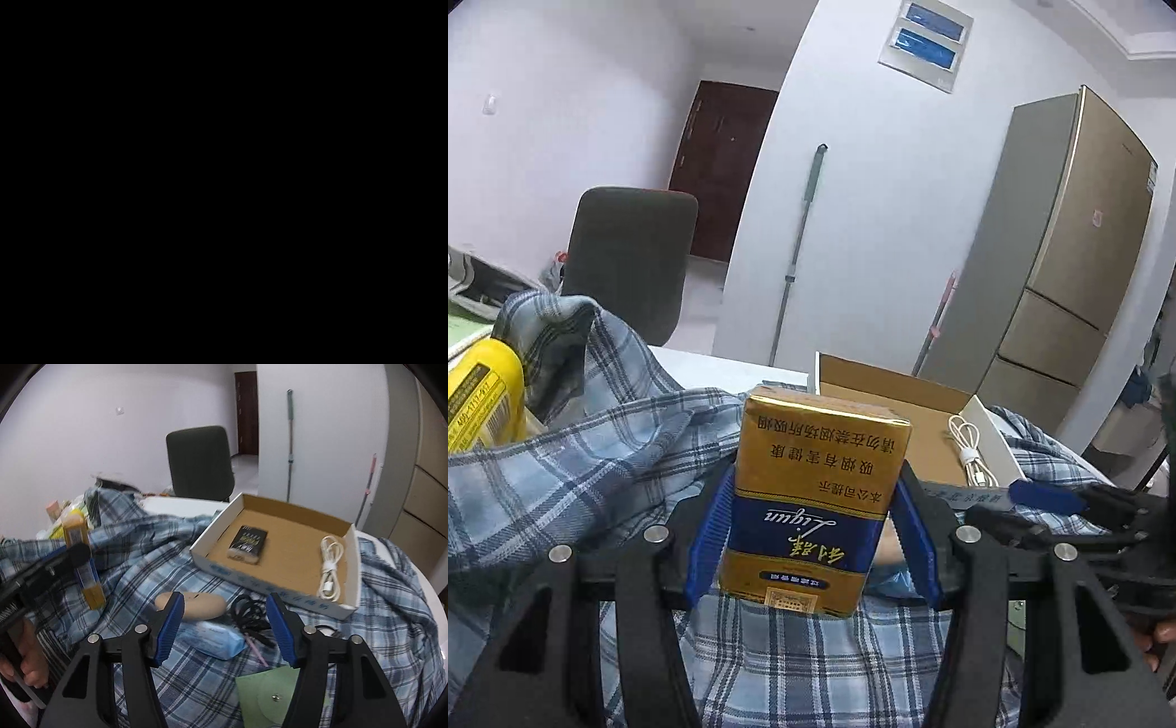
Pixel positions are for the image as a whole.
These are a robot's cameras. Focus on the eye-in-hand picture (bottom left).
**Depth-wise, which is further back, the dark chair at [200, 462] or the shirt at [139, 555]?**
dark chair

**I want to know how far the dark chair at [200, 462] is from the shirt at [139, 555]. In centimetres, please. Number only.**
82

**need width of the black pack at [248, 542]
In centimetres, please. Number only.**
5

